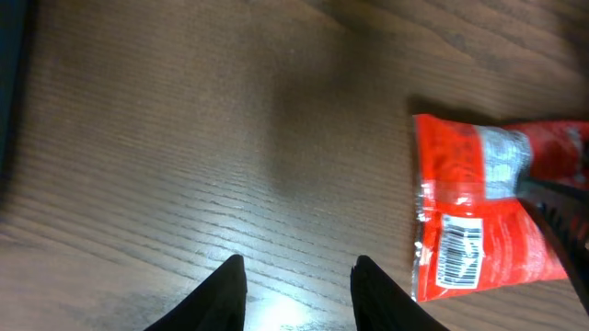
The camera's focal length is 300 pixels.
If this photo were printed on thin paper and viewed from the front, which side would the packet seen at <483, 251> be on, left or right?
Right
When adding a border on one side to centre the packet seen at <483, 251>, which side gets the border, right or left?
Right
